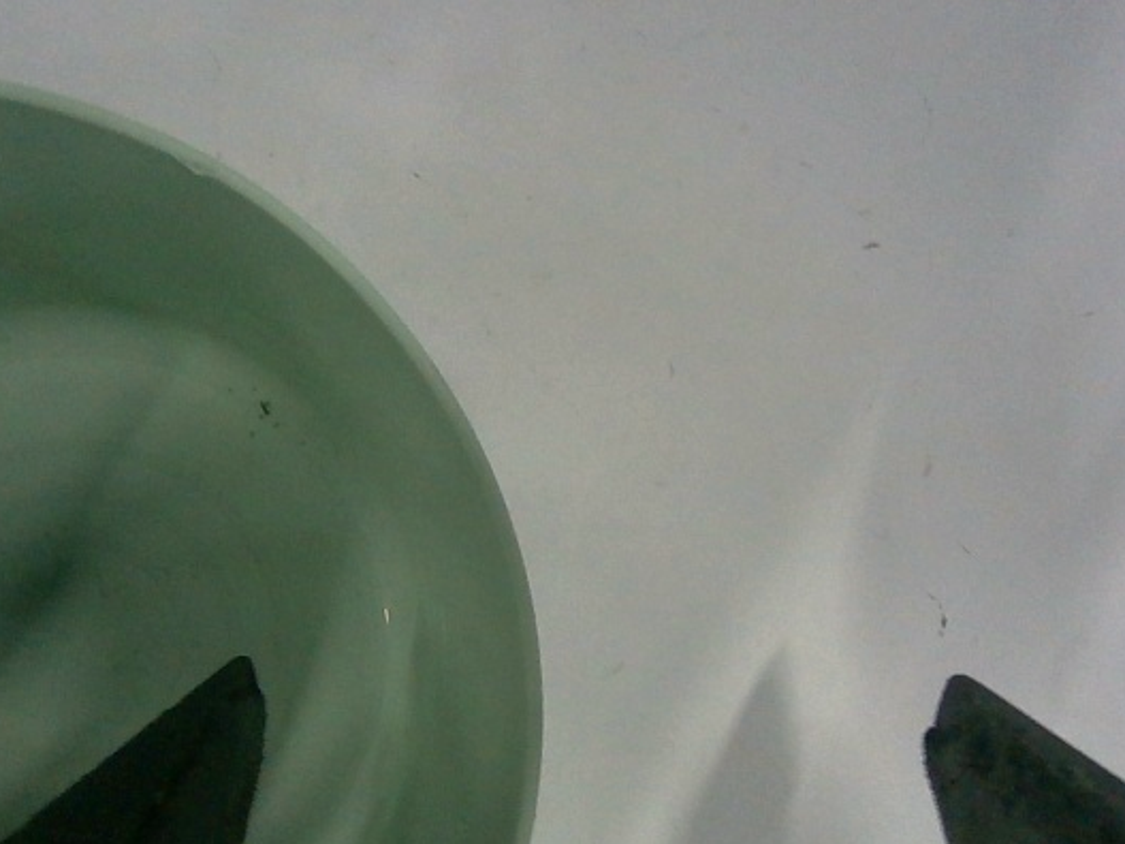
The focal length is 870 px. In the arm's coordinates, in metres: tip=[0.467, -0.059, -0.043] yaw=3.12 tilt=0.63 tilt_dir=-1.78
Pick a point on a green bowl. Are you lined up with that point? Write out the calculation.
Green bowl: pixel (120, 501)
Going straight down, the gripper lands at: (553, 672)
Offset right in the picture ≈ -0.061 m
Offset up in the picture ≈ 0.023 m
Picture right, in the arm's axes = (cos(yaw), sin(yaw)) = (cos(3.12), sin(3.12)) = (-1.000, 0.022)
Picture up, in the arm's axes = (-sin(yaw), cos(yaw)) = (-0.022, -1.000)
Move = offset right × picture right + offset up × picture up = -0.061 × (-1.000, 0.022) + 0.023 × (-0.022, -1.000) = (0.060, -0.024) m
New position = tip + move = (0.467, -0.059) + (0.060, -0.024) = (0.527, -0.083) m
Length of the move = √(0.060² + (-0.024)²) = 0.065 m
Lined up (within 0.02 m)? 0.065 ≥ 0.02, so no
